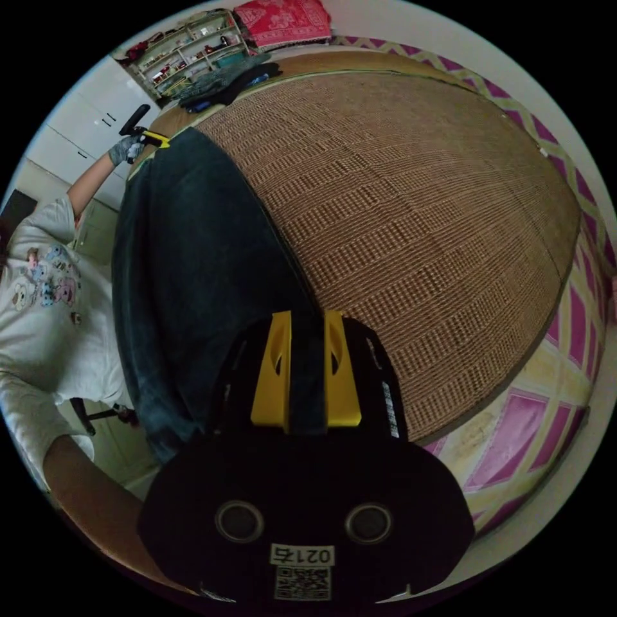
- the spot at <383, 161> z-depth: 0.22 metres
- the spot at <385, 156> depth: 0.22 metres
- the spot at <351, 155> camera distance: 0.23 metres
- distance between the spot at <351, 155> and the spot at <385, 156>: 0.06 metres
